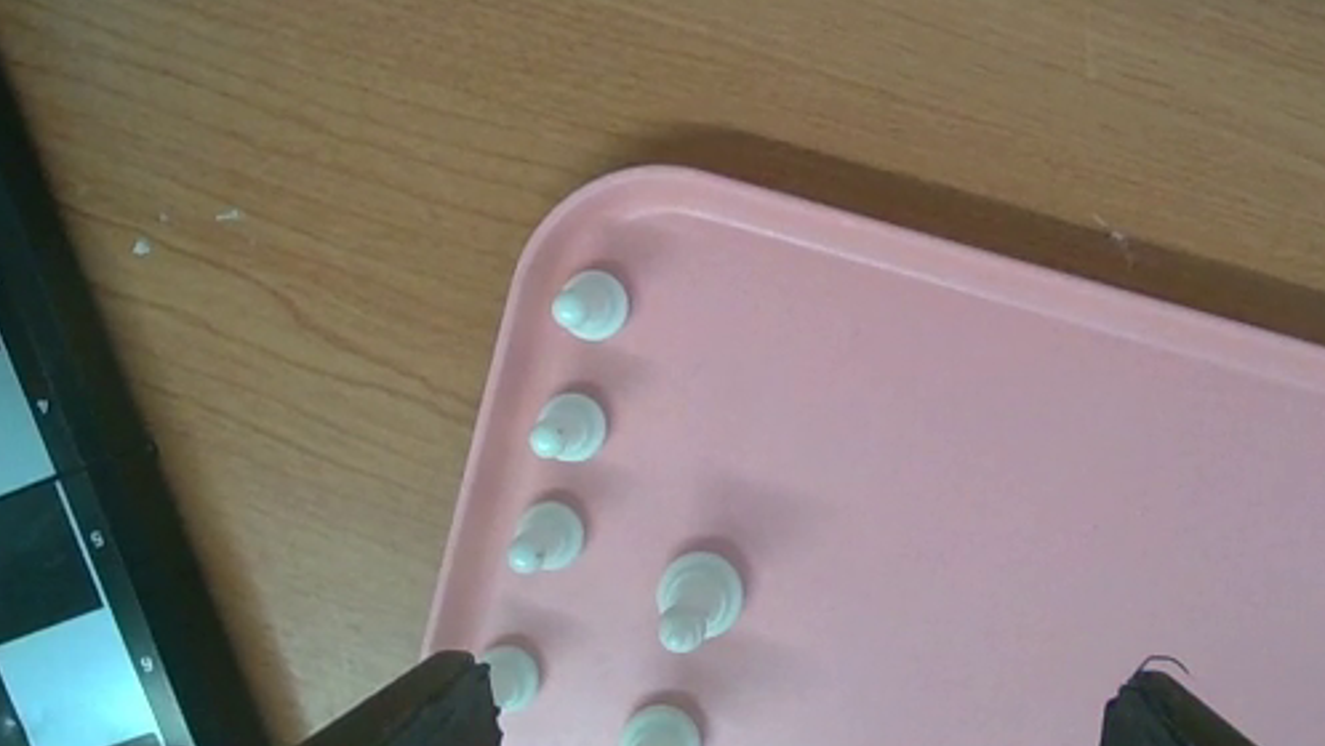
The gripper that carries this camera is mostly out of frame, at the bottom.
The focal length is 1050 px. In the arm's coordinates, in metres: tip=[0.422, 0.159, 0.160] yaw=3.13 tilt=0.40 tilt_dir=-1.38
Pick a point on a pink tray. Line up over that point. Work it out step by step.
Pink tray: at (993, 480)
Spot straight below the gripper: (864, 467)
Gap right in the image ≈ 0.029 m
Gap up in the image ≈ -0.003 m
Image right, in the arm's axes = (cos(yaw), sin(yaw)) = (cos(3.13), sin(3.13)) = (-1.000, 0.012)
Image up, in the arm's axes = (-sin(yaw), cos(yaw)) = (-0.012, -1.000)
Move = gap right · image right + gap up · image up = 0.029 · (-1.000, 0.012) + (-0.003) · (-0.012, -1.000) = (-0.029, 0.003) m
Target = tip + move = (0.422, 0.159) + (-0.029, 0.003) = (0.393, 0.162) m
Length of the move = √((-0.029)² + 0.003²) = 0.029 m
Lined up before moving (within 0.02 m)? 0.029 ≥ 0.02, so no
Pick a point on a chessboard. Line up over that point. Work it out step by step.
Chessboard: at (86, 659)
Spot straight below the gripper: (864, 467)
Gap right in the image ≈ -0.181 m
Gap up in the image ≈ -0.049 m
Image right, in the arm's axes = (cos(yaw), sin(yaw)) = (cos(3.13), sin(3.13)) = (-1.000, 0.012)
Image up, in the arm's axes = (-sin(yaw), cos(yaw)) = (-0.012, -1.000)
Move = gap right · image right + gap up · image up = -0.181 · (-1.000, 0.012) + (-0.049) · (-0.012, -1.000) = (0.182, 0.047) m
Target = tip + move = (0.422, 0.159) + (0.182, 0.047) = (0.604, 0.206) m
Length of the move = √(0.182² + 0.047²) = 0.188 m
Lined up before moving (within 0.02 m)? 0.188 ≥ 0.02, so no
